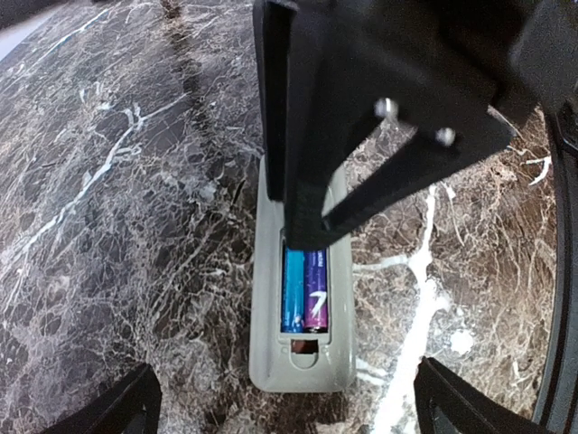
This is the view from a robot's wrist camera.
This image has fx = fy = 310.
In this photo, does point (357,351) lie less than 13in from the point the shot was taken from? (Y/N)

Y

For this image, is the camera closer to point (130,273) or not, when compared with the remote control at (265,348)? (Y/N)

N

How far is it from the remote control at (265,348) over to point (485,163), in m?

0.202m

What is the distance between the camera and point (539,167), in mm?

197mm

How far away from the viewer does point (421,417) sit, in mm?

83mm

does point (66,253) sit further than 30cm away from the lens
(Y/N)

N

